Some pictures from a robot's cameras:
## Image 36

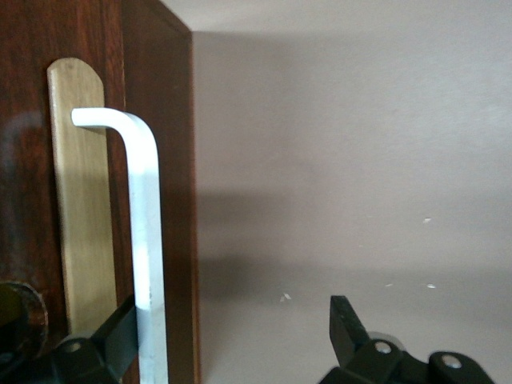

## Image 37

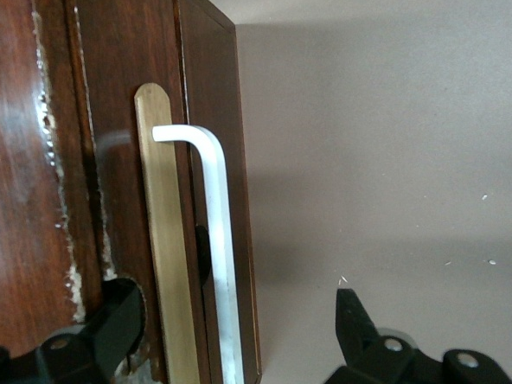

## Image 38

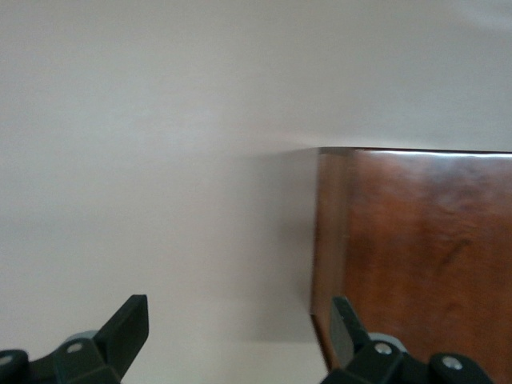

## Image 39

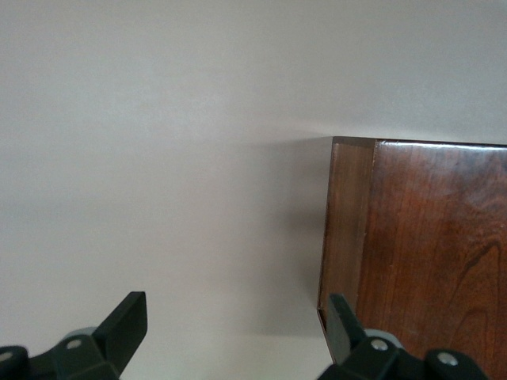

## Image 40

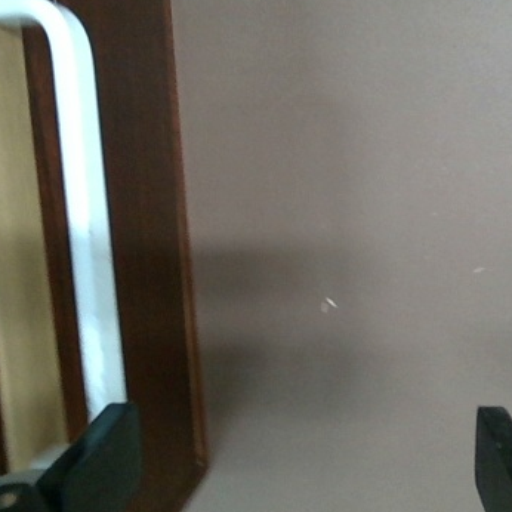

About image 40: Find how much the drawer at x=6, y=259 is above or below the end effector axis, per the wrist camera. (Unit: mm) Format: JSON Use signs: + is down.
{"down_mm": -47}
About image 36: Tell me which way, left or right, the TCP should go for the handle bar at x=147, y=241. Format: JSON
{"answer": "left"}
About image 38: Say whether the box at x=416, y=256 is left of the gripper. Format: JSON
{"answer": false}
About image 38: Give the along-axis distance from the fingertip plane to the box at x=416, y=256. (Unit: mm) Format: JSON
{"answer_mm": 239}
